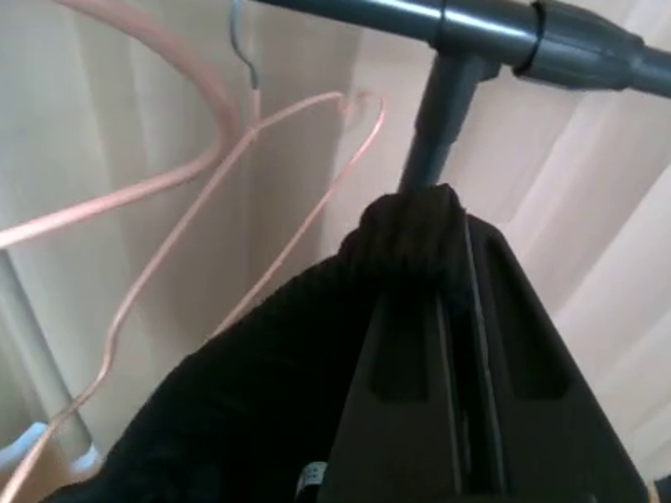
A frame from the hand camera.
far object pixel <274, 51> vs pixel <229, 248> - Pixel <229, 248>.
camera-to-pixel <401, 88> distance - 522 mm.
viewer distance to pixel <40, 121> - 604 mm.
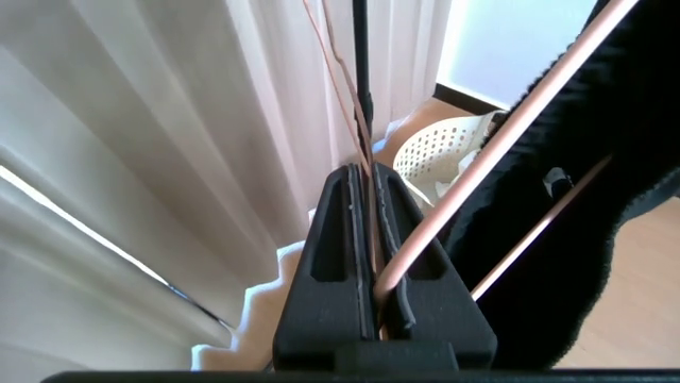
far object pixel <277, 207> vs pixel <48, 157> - Pixel <277, 207>.
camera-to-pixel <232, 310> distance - 1068 mm.
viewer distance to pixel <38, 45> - 426 mm.
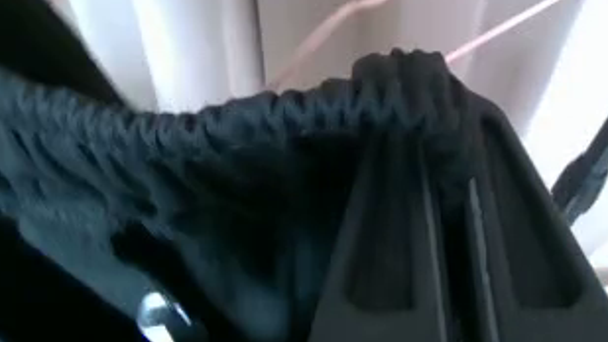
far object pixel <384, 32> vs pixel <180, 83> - Pixel <180, 83>.
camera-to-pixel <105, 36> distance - 1091 mm.
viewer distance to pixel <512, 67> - 776 mm.
